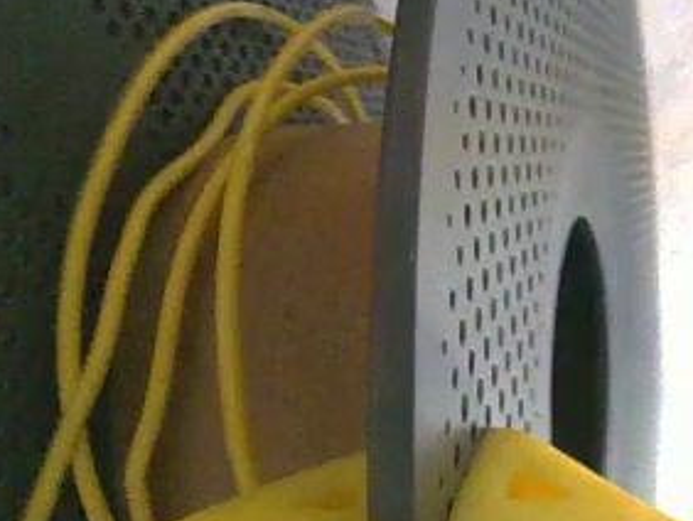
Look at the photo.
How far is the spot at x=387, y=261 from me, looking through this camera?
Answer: Its depth is about 7.5 centimetres.
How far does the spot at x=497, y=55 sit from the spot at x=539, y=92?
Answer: Around 2.0 centimetres.
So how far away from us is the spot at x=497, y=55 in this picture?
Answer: About 9.9 centimetres.
